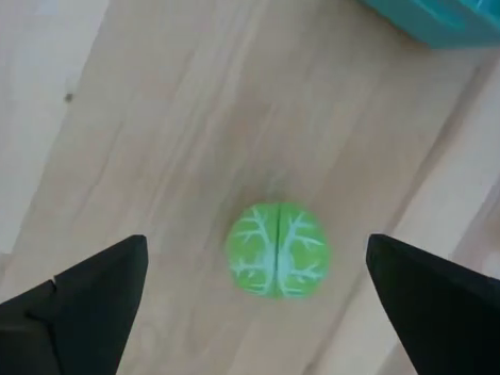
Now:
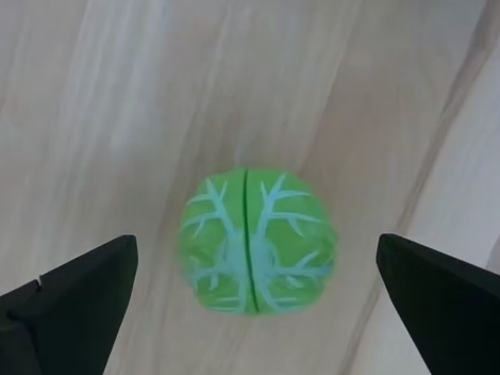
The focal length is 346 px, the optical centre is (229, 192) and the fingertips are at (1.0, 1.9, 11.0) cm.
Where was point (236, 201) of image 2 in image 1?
[273, 224]
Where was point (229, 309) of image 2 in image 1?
[257, 291]
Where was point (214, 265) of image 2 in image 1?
[253, 263]
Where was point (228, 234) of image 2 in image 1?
[265, 245]
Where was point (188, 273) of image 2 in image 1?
[235, 264]
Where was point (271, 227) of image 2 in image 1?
[292, 244]
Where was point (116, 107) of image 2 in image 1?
[193, 146]
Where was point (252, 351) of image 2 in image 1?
[266, 320]
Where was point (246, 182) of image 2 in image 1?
[280, 212]
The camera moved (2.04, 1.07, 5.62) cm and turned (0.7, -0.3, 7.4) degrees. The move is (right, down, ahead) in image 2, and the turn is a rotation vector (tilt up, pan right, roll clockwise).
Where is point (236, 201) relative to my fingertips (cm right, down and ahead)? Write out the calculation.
Same point in image 1: (273, 224)
Lens distortion: small
Corrected for the turn = (273, 224) rotated by (-0.7, 0.3, -7.4) degrees = (279, 222)
Parallax in x = 279 - 236 = 43 px
Pixels from centre = 279 - 229 = 50 px
Depth = (focal length * move right - pixels from centre * move ahead) / parallax = (346 * 2.04 - 50 * 5.62) / 43 = (705.84 - 281) / 43 = 424.84 / 43 = 9.9 cm
Right of the camera = (x - centre x) * depth / focal length = (236 - 229) * 9.9 / 346 = 0.2 cm
Down from the camera = (y - centre y) * depth / focal length = (201 - 192) * 9.9 / 346 = 0.3 cm
From the fingertips = (right, down, depth) - fingertips = (0.2, 0.3, 9.9) - (1.0, 1.9, 11.0) = (-0.8, -1.6, -1.1) cm
Would closing now pinch that exact spot? no
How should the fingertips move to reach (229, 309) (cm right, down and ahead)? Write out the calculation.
Same point in image 1: (257, 291)
Lens distortion: small
Corrected for the turn = (257, 291) rotated by (-0.7, 0.3, -7.4) degrees = (272, 291)
Parallax in x = 272 - 229 = 43 px
Pixels from centre = 272 - 229 = 43 px
Depth = (focal length * move right - pixels from centre * move ahead) / parallax = (346 * 2.04 - 43 * 5.62) / 43 = (705.84 - 241.66) / 43 = 464.18 / 43 = 10.8 cm
Right of the camera = (x - centre x) * depth / focal length = (229 - 229) * 10.8 / 346 = 0.0 cm
Down from the camera = (y - centre y) * depth / focal length = (309 - 192) * 10.8 / 346 = 3.7 cm
From the fingertips = (right, down, depth) - fingertips = (0.0, 3.7, 10.8) - (1.0, 1.9, 11.0) = (-1.0, 1.8, -0.2) cm
Would closing now pinch that exact spot? maybe
